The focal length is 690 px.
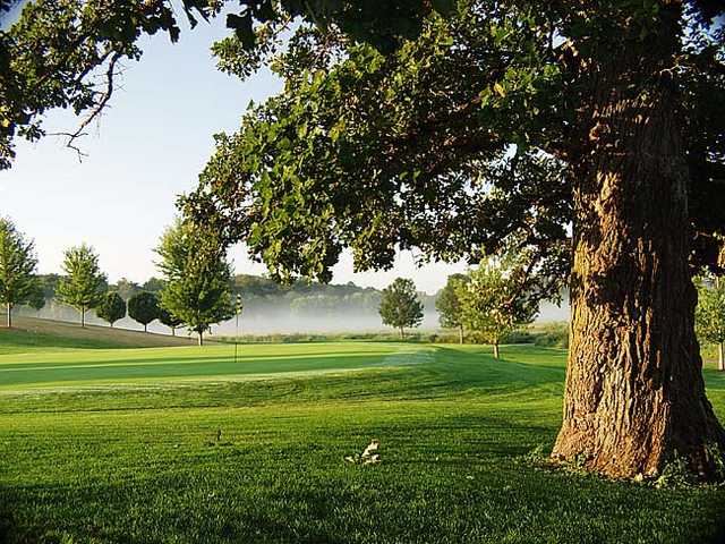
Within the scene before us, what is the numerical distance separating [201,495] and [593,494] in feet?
13.1

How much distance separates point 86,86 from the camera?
333 inches

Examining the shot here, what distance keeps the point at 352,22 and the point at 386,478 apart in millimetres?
5358

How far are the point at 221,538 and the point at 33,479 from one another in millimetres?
3509

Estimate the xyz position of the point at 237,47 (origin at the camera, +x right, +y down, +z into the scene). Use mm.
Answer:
(-1938, -3482, 10742)

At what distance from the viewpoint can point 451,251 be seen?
464 inches

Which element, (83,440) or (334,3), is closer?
(334,3)

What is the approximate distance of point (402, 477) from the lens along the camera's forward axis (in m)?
7.70

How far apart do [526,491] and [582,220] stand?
3.55 meters

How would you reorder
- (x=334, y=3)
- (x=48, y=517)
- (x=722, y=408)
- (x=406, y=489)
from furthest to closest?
(x=722, y=408)
(x=406, y=489)
(x=48, y=517)
(x=334, y=3)

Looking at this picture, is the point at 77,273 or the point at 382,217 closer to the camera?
the point at 382,217

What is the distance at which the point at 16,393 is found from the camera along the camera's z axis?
20.1 m

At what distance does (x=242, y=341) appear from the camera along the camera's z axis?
2346 inches

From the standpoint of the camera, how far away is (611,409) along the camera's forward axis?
847cm

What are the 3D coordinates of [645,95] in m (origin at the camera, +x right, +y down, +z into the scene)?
(3.32, -2.07, 8.14)

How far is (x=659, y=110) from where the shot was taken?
835 cm

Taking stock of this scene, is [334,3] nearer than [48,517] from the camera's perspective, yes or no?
Yes

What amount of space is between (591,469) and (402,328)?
56689mm

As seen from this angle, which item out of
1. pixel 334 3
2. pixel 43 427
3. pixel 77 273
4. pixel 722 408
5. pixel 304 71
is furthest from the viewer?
pixel 77 273

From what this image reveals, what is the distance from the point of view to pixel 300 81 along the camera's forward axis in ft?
33.7

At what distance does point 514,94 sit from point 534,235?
4948 millimetres

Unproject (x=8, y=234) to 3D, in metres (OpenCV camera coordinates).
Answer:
(-9.51, -1.02, 18.64)

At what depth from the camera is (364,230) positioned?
32.1 feet
